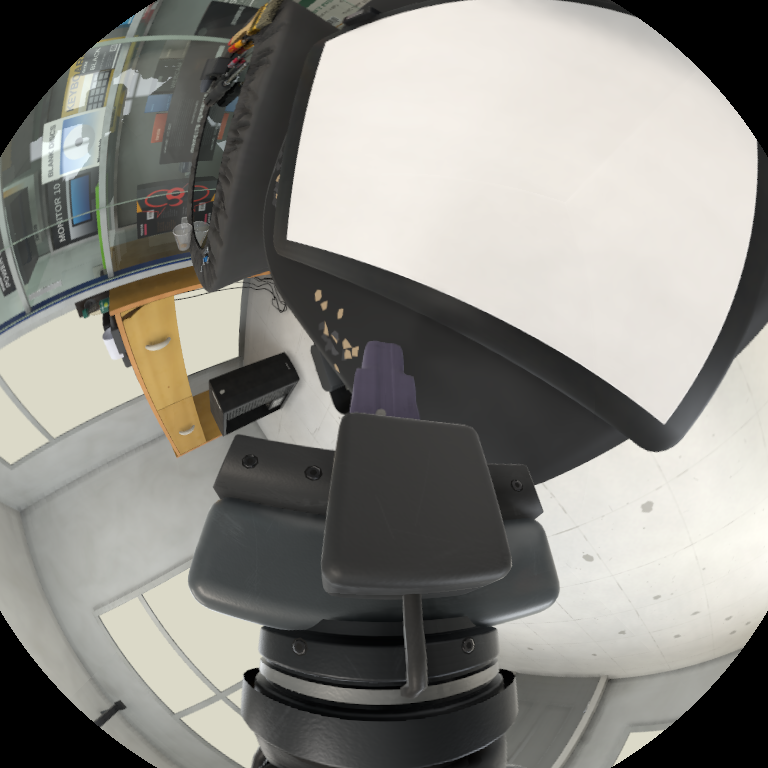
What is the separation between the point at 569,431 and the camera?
12.4 cm

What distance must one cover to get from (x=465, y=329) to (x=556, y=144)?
107 mm

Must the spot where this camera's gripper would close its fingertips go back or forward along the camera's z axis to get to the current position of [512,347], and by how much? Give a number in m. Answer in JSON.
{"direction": "back", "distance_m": 0.035}

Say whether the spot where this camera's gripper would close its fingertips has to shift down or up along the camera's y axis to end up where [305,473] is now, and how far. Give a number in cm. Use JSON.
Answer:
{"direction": "down", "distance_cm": 3.6}

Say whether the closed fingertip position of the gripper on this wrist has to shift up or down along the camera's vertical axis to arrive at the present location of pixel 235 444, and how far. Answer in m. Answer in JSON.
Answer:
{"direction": "down", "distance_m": 0.030}

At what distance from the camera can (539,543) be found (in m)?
0.06

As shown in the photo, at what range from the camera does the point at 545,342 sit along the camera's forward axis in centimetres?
10.8

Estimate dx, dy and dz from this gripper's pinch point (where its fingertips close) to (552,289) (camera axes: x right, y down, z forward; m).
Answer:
(0.076, -0.029, -0.061)

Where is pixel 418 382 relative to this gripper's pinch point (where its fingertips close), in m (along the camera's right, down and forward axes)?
(0.026, 0.012, 0.029)

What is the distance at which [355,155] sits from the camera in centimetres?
13.0

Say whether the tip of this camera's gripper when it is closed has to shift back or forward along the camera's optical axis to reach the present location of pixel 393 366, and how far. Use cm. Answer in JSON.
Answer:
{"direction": "back", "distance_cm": 2.7}

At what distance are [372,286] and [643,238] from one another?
0.15m

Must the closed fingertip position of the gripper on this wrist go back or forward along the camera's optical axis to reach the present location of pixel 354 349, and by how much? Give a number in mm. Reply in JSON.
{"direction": "forward", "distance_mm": 62}

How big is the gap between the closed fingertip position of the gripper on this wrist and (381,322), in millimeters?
45

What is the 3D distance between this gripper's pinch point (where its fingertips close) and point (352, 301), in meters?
0.07

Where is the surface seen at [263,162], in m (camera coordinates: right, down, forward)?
(-0.161, -0.296, 0.247)

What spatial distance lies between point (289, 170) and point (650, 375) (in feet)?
0.95

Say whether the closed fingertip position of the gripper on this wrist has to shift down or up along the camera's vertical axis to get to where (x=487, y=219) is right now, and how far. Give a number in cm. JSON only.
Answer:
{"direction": "up", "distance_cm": 6.4}

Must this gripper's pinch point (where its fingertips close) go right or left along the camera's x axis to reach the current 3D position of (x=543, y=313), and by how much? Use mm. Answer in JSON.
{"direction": "right", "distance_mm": 74}

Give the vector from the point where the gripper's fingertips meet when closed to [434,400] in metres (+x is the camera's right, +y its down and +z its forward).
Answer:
(0.037, 0.024, 0.026)
